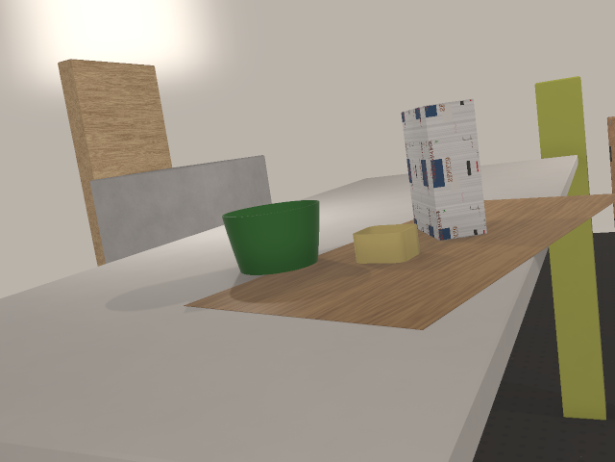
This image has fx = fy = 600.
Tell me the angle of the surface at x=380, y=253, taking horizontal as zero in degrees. approx. 90 deg
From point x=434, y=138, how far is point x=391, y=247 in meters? approx. 0.170 meters
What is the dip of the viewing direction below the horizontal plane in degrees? approx. 8 deg
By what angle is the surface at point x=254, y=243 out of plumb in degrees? approx. 10 deg
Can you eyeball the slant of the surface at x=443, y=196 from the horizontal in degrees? approx. 90 deg
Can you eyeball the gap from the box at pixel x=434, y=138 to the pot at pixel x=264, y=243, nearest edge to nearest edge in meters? approx. 0.149 meters
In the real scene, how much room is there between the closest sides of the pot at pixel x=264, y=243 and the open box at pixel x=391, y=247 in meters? approx. 0.051 meters
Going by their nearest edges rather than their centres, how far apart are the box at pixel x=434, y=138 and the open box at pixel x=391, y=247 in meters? approx. 0.060 meters
